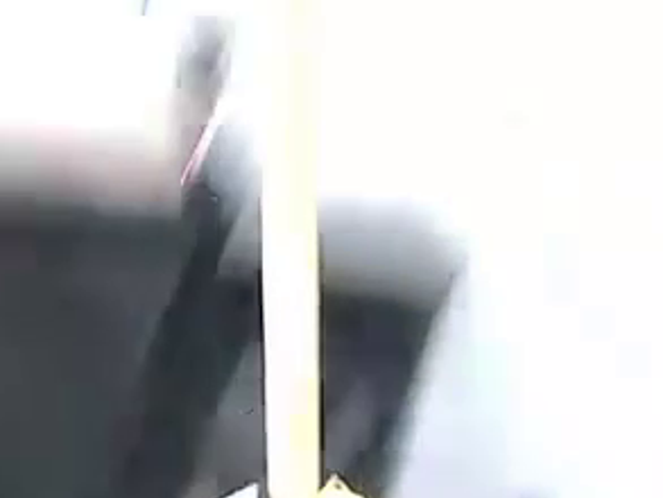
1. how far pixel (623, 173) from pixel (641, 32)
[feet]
0.6 ft.
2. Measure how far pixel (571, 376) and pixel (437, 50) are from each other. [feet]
1.7 ft.
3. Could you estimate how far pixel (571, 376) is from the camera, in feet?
5.0 ft.
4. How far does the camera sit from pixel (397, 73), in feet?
5.0 ft.
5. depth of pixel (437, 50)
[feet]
4.9 ft.
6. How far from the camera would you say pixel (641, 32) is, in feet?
4.6 ft.
